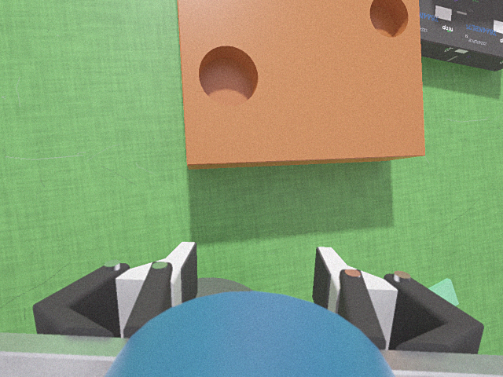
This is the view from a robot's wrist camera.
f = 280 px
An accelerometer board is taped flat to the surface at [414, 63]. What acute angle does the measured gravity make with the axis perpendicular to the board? around 0°
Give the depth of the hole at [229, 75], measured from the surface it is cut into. around 14 mm
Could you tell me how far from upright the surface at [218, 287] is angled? around 4°
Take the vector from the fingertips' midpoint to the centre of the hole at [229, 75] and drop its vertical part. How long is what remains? around 93 mm
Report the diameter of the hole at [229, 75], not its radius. around 32 mm
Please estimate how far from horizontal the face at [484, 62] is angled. around 90°
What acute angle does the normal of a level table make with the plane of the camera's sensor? around 79°
